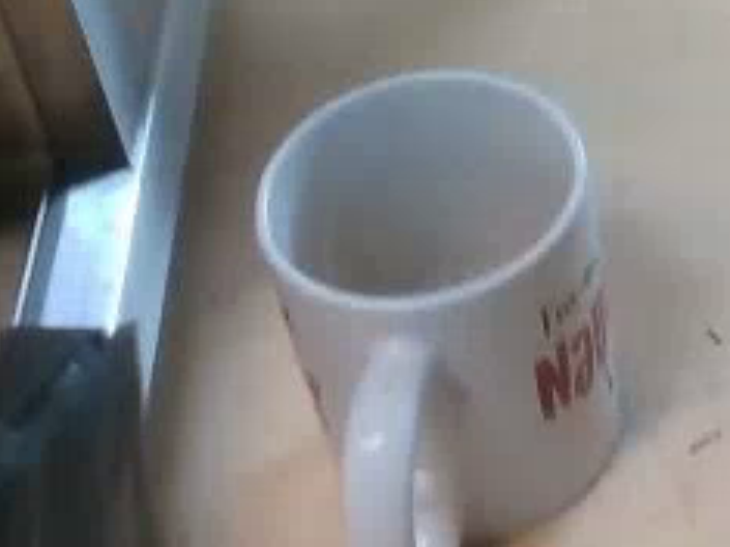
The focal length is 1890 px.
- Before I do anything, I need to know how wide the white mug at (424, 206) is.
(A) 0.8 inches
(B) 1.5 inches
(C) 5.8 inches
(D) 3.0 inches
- (D)
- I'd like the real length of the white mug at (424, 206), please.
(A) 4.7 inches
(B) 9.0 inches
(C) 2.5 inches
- (A)
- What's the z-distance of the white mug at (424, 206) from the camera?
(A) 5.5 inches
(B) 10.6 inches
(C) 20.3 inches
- (C)
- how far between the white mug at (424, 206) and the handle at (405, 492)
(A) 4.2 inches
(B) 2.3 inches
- (A)
